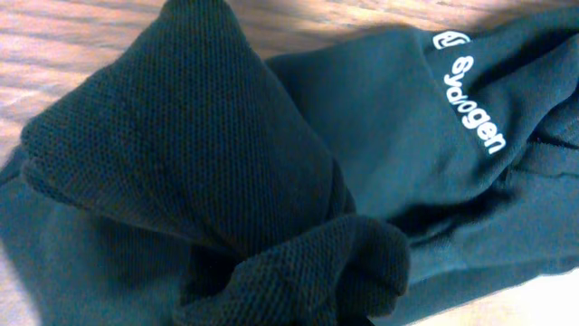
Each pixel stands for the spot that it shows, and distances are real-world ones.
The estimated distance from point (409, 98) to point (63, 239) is 17.7 cm.
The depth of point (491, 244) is 15.5 cm.
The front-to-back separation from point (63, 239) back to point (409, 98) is 2.6 cm.
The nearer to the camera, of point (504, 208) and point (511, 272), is point (504, 208).
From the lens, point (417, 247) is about 15.2 cm away.
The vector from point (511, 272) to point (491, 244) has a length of 4.3 cm.
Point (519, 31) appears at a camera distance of 16.0 cm.
